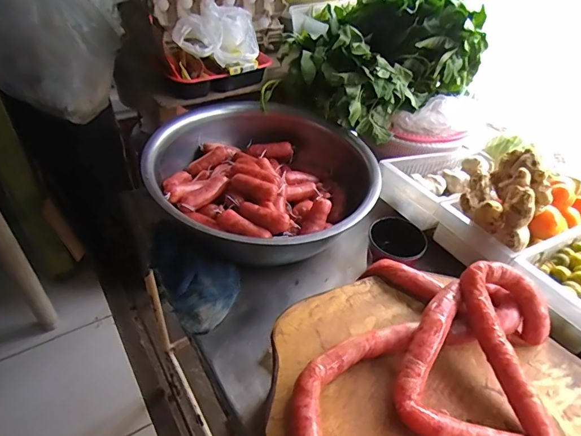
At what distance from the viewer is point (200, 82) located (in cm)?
72.7

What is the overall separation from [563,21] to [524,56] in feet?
0.683

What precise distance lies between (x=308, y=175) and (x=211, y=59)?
0.867ft

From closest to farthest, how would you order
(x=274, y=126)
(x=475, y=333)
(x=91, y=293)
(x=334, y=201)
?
(x=475, y=333), (x=334, y=201), (x=274, y=126), (x=91, y=293)

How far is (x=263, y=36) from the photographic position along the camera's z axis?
900 millimetres

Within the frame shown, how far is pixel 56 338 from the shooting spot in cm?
124.3

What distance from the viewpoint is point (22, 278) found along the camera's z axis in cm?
110.0

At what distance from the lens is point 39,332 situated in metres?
1.235

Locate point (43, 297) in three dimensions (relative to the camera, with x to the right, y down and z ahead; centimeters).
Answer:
(-70.4, 22.7, 115.9)

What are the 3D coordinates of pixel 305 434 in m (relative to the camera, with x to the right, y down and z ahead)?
(0.013, 0.191, 0.363)

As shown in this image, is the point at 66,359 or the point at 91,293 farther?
the point at 91,293

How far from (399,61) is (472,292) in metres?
0.483

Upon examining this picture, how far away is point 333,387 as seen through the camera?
426 mm

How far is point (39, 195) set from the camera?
3.937 feet

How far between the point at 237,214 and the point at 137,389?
831 millimetres

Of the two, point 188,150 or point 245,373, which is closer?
point 245,373

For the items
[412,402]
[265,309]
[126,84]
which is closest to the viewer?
[412,402]

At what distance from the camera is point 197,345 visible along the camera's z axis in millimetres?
555

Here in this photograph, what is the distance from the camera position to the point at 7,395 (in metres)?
1.139

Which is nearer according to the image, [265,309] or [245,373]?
[245,373]

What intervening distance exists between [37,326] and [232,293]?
967mm

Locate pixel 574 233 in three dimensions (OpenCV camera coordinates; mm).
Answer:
(446, 24, 652)

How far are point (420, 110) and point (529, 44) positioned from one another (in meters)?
1.660
